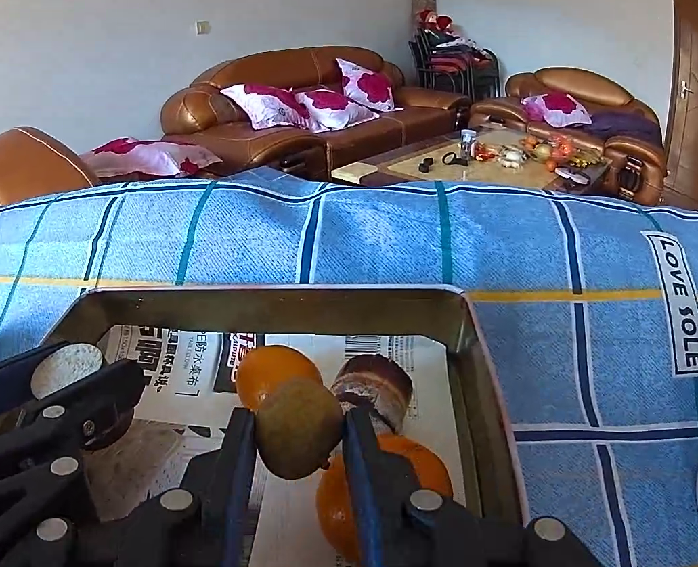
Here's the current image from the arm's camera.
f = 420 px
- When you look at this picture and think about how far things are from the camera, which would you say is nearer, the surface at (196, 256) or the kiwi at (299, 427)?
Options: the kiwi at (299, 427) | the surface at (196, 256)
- the kiwi at (299, 427)
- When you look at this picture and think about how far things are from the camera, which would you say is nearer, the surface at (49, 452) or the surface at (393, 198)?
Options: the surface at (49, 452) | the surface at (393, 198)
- the surface at (49, 452)
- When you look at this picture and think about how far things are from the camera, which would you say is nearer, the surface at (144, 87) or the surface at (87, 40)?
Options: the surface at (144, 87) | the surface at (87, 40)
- the surface at (87, 40)
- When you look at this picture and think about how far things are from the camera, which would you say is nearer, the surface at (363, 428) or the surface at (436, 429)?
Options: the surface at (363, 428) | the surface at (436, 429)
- the surface at (363, 428)
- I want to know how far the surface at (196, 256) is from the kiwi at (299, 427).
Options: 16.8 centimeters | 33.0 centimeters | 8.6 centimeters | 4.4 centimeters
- 16.8 centimeters
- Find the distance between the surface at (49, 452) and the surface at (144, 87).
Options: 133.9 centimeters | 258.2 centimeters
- 258.2 centimeters
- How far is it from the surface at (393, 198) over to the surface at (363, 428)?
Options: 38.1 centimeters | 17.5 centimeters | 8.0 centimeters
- 17.5 centimeters
